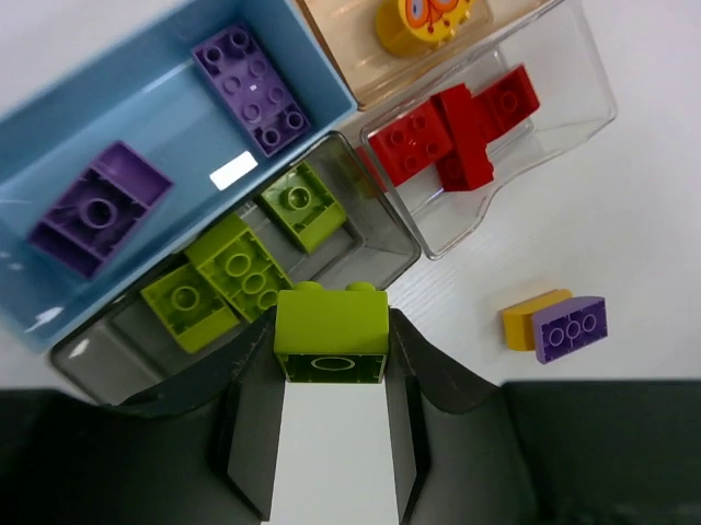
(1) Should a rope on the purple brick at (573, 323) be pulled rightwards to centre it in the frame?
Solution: no
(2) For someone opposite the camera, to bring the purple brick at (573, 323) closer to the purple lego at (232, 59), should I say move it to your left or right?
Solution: right
